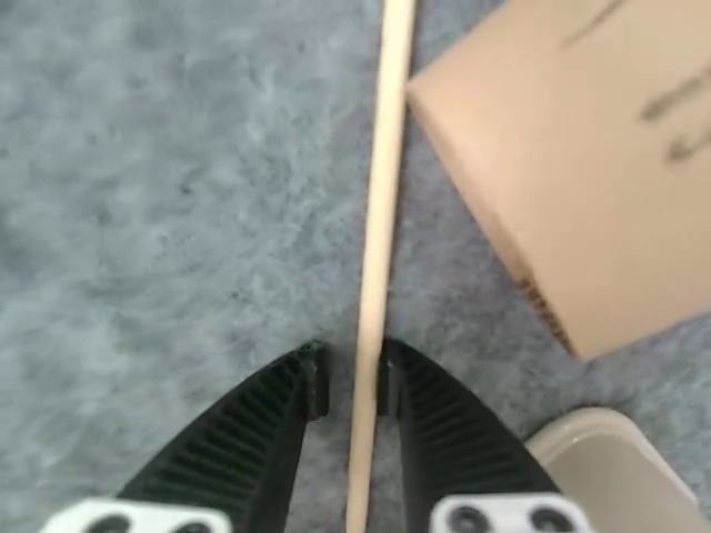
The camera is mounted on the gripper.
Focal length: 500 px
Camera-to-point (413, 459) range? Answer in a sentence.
It's roughly 3.5 inches from the lens.
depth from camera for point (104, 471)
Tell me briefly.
About 4.7 inches from the camera.
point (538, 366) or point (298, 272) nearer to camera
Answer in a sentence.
It's point (298, 272).
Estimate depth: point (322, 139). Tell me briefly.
Looks like 3.9 inches.
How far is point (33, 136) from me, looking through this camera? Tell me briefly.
3.6 inches, roughly.
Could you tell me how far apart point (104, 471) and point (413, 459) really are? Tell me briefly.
Estimated: 3.1 inches.
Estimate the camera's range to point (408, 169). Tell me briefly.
Depth: 4.1 inches.
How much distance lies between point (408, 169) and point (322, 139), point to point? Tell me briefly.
Around 0.7 inches.
